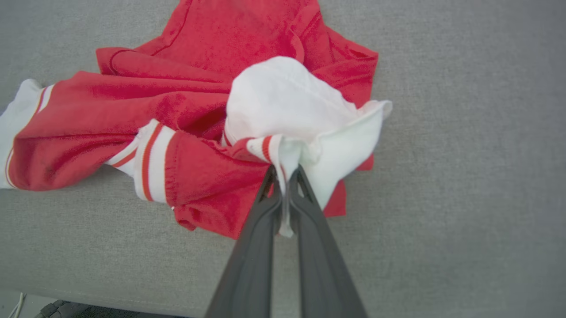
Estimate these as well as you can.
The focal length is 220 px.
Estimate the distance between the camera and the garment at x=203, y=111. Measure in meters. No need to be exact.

0.16 m.

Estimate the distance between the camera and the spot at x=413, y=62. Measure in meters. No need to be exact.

0.17 m.

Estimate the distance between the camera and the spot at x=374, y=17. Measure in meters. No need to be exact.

0.19 m.

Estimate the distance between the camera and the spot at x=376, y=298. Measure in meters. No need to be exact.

0.15 m.

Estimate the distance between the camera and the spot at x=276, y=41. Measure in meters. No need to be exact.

0.18 m.

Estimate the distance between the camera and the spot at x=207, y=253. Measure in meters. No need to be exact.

0.17 m.

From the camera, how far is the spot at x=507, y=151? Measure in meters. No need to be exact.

0.15 m.

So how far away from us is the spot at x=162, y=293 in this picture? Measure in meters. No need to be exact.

0.17 m.

